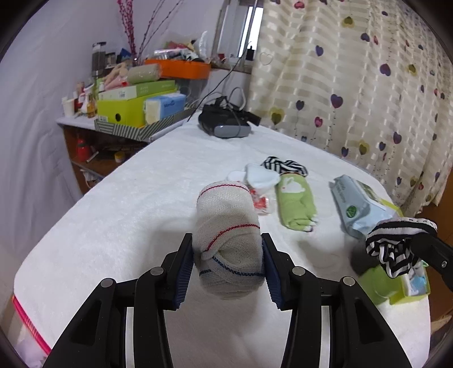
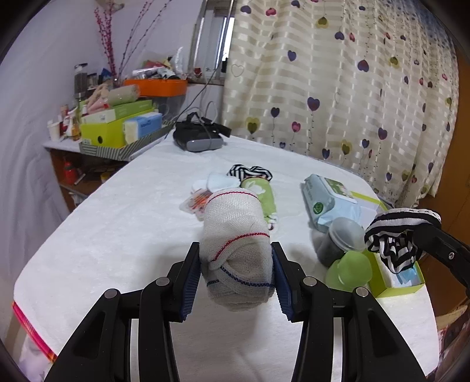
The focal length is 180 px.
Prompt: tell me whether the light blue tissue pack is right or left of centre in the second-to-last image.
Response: right

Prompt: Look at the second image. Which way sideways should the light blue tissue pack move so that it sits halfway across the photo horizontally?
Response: left

